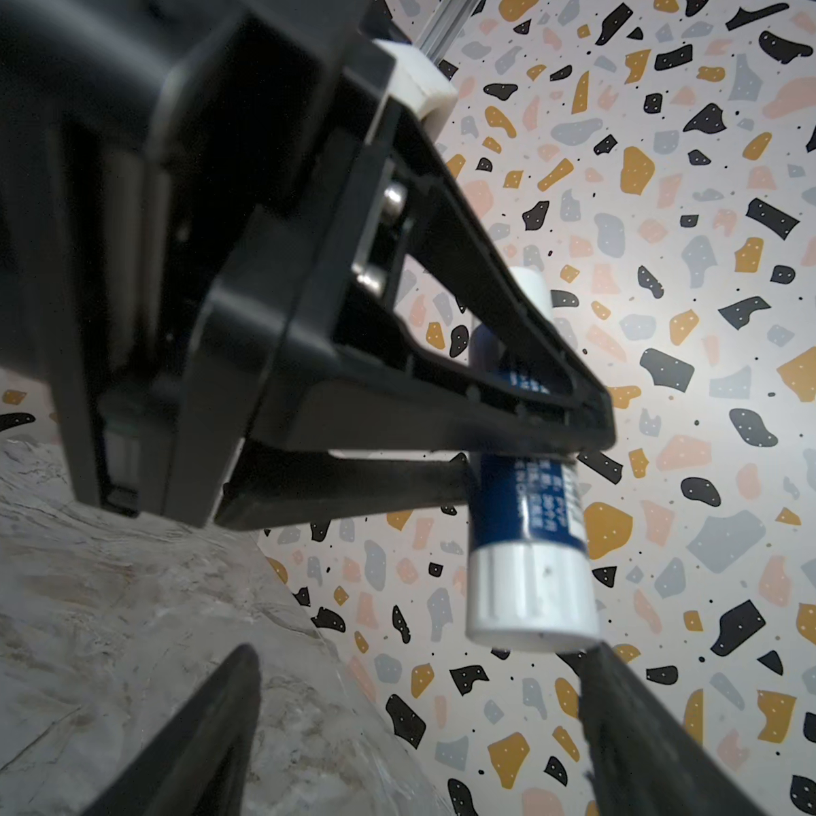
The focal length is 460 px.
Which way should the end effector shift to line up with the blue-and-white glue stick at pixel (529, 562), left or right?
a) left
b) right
b) right

